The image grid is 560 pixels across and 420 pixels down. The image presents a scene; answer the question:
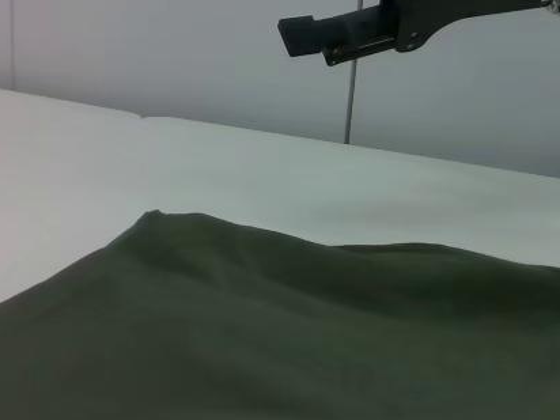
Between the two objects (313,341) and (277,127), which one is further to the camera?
(277,127)

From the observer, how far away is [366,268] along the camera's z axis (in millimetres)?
421

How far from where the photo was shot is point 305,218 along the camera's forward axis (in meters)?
0.582

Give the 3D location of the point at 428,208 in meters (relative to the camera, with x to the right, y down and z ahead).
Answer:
(0.113, -0.001, 0.626)

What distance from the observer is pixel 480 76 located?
77.6 centimetres

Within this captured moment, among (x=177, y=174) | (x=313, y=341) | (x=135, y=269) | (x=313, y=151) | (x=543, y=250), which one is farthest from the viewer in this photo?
(x=313, y=151)

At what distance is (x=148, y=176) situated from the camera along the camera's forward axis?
65.8cm

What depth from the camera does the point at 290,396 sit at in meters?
0.325

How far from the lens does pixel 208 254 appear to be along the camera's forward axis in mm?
417

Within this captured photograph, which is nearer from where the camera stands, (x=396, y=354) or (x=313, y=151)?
(x=396, y=354)

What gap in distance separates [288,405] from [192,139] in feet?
1.631

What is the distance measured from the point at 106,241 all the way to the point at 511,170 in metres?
0.433

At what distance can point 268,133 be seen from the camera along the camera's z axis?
2.743ft

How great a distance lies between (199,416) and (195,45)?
61.1cm

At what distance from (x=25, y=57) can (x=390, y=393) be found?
0.724 m

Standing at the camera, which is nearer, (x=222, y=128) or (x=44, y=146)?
(x=44, y=146)

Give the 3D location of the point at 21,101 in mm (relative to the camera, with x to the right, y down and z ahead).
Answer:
(-275, -116, 895)

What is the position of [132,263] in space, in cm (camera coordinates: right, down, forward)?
(-7.4, 2.7, 42.2)

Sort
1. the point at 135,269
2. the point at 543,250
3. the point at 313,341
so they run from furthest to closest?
the point at 543,250
the point at 135,269
the point at 313,341

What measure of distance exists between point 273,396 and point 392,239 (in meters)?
0.244

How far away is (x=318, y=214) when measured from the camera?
59.1 centimetres

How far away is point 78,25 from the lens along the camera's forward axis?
0.902m

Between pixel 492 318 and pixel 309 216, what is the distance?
0.197m
